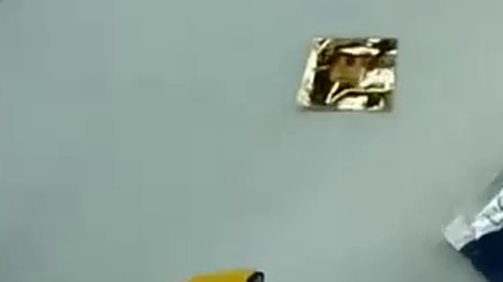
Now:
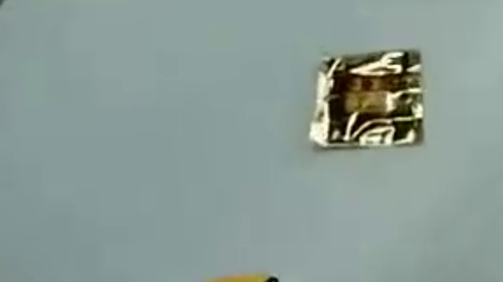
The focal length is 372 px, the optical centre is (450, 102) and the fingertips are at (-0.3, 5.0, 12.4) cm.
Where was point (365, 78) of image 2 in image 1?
[349, 56]
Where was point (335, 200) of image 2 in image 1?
[309, 157]
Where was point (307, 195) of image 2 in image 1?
[285, 155]
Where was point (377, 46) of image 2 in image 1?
[362, 34]
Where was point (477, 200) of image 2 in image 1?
[430, 161]
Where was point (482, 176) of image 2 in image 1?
[437, 141]
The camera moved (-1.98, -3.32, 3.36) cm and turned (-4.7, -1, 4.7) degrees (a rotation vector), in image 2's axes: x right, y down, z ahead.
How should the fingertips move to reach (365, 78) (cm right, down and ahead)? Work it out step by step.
Same point in image 1: (349, 56)
Lens distortion: small
With the camera's turn undone = (349, 56) rotated by (4.7, 1, -4.7) degrees = (350, 33)
Disparity in y = 33 - 78 = -45 px
Pixels from centre = 33 - 102 = -69 px
Depth = (focal length · move down - pixels from centre · move ahead) / disparity = (372 · (-3.32) - (-69) · 3.36) / (-45) = (-1235.04 - (-231.84)) / (-45) = -1003.2 / (-45) = 22.3 cm
Right of the camera = (x - centre x) · depth / focal length = (365 - 450) · 22.3 / 372 = -5.1 cm
Down from the camera = (y - centre y) · depth / focal length = (78 - 102) · 22.3 / 372 = -1.4 cm
From the fingertips = (right, down, depth) - fingertips = (-5.1, -1.4, 22.3) - (-0.3, 5.0, 12.4) = (-4.8, -6.4, 9.9) cm
Would the fingertips close on that exact spot? no
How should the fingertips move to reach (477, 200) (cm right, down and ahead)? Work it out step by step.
Same point in image 1: (430, 161)
Lens distortion: small
With the camera's turn undone = (430, 161) rotated by (4.7, 1, -4.7) degrees = (440, 131)
Disparity in y = 131 - 200 = -69 px
Pixels from centre = 131 - 102 = 29 px
Depth = (focal length · move down - pixels from centre · move ahead) / disparity = (372 · (-3.32) - 29 · 3.36) / (-69) = (-1235.04 - 97.44) / (-69) = -1332.48 / (-69) = 19.3 cm
Right of the camera = (x - centre x) · depth / focal length = (477 - 450) · 19.3 / 372 = 1.4 cm
Down from the camera = (y - centre y) · depth / focal length = (200 - 102) · 19.3 / 372 = 5.1 cm
From the fingertips = (right, down, depth) - fingertips = (1.4, 5.1, 19.3) - (-0.3, 5.0, 12.4) = (1.7, 0.1, 6.9) cm
Would the fingertips close on that exact spot? no
